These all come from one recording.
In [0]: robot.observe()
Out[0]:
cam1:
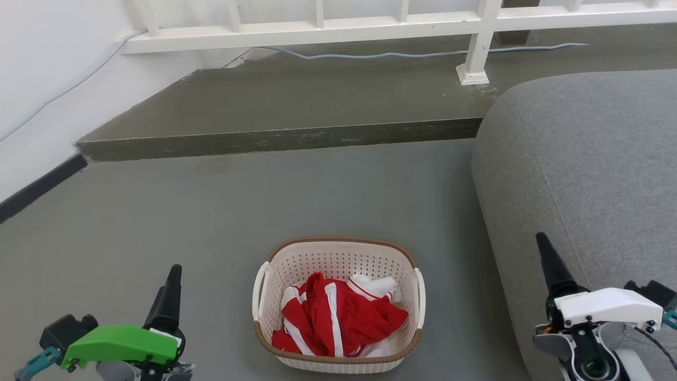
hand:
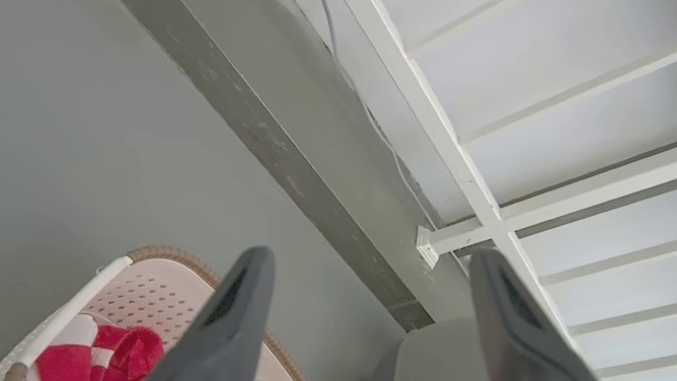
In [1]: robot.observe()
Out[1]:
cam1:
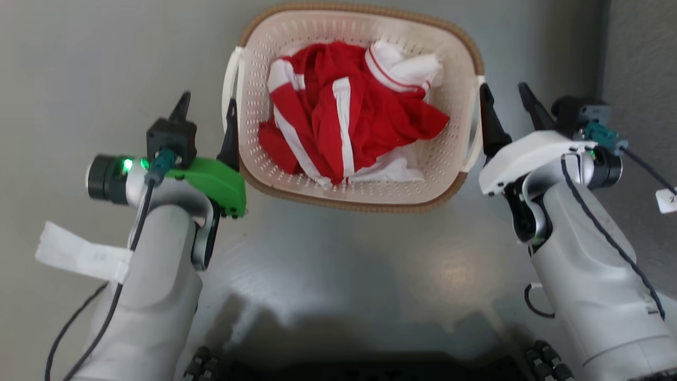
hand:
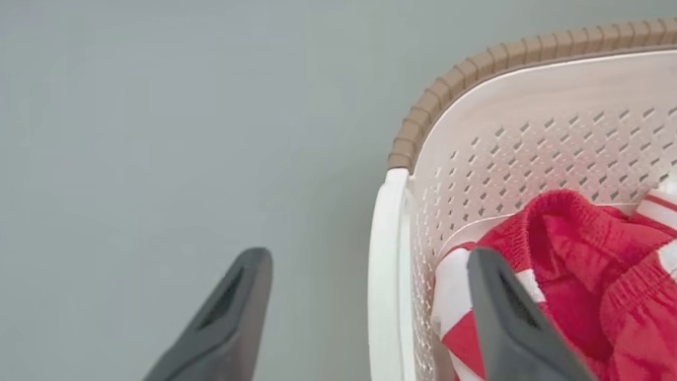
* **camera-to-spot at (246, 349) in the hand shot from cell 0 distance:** 8.6cm
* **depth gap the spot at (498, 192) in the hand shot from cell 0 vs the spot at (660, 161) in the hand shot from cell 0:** 35.0cm
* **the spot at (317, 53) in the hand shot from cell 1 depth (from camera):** 40.0cm
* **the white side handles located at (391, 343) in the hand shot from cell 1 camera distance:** 15.6cm
